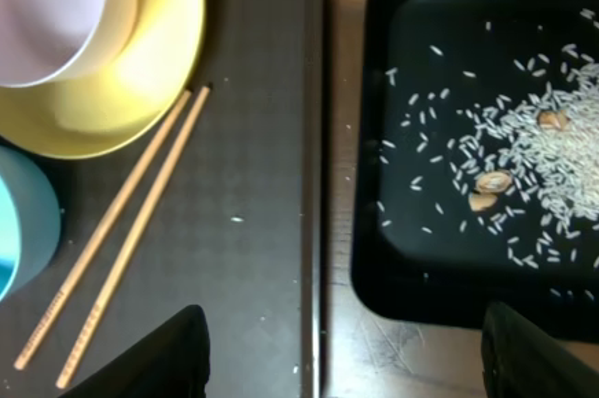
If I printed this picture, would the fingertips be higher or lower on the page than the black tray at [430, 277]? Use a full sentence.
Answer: In the picture, the fingertips appear lower than the black tray at [430, 277].
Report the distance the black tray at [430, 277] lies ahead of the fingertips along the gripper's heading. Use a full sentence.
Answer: Looking down the gripper's axis, the fingertips are behind the black tray at [430, 277] by 14.9 cm.
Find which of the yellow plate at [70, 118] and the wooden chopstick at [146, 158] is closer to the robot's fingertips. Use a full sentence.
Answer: Comparing the yellow plate with the wooden chopstick at [146, 158], the fingertips are nearer to the wooden chopstick.
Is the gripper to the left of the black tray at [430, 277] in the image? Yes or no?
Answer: yes
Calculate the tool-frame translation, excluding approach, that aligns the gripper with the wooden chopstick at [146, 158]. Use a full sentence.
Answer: The sideways and vertical offset from the gripper's axis to the wooden chopstick at [146, 158] is 12.6 cm to the left and 3.8 cm down.
